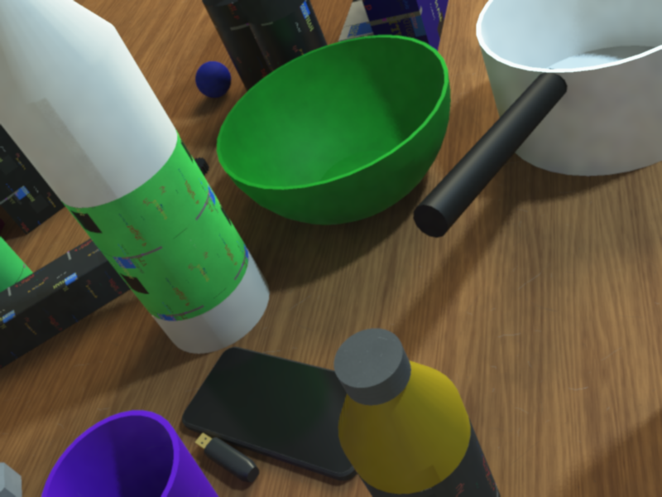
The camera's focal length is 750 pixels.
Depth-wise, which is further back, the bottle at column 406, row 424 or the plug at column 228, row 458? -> plug
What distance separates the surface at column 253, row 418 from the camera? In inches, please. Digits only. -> 19.6
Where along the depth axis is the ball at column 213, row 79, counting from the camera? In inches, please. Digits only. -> 32.2
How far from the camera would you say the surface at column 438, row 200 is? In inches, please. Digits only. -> 16.1
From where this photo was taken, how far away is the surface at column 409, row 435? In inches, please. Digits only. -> 12.4
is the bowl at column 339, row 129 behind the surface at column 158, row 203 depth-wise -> yes
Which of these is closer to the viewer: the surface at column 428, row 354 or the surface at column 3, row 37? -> surface at column 3, row 37
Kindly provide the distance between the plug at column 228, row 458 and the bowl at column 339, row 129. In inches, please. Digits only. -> 12.9
